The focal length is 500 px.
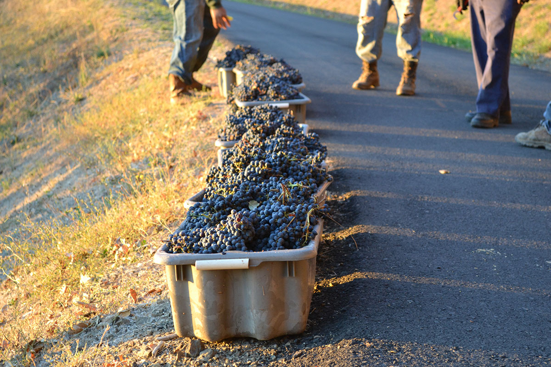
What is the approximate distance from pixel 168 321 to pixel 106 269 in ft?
4.62

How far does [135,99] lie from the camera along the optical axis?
814cm

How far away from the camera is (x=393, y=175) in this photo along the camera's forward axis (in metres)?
4.46

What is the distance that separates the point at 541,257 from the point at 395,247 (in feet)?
2.90

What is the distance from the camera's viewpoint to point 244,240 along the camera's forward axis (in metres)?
2.45

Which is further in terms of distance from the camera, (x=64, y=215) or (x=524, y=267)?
(x=64, y=215)

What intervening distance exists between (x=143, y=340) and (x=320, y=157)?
169cm

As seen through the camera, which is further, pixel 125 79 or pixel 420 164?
pixel 125 79

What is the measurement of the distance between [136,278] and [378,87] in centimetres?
513

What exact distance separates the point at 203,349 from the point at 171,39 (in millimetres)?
10314

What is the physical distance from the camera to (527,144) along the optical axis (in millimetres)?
5078

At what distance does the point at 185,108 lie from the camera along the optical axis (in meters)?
6.96

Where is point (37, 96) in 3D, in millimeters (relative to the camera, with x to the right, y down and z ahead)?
(-5509, -2024, 11602)

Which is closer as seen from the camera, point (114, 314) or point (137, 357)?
point (137, 357)

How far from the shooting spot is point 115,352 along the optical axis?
2693 mm

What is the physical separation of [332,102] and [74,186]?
3647mm

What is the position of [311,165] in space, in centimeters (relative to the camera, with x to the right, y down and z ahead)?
(23, -11, 321)

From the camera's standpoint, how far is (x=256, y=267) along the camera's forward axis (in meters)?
2.33

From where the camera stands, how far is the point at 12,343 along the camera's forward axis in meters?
3.40

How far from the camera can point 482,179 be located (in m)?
4.36

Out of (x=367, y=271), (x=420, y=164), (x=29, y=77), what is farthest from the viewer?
(x=29, y=77)

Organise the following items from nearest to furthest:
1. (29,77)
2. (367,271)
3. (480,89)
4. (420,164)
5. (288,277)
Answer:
(288,277), (367,271), (420,164), (480,89), (29,77)

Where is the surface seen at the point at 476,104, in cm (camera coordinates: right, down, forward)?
(239, -94, 595)
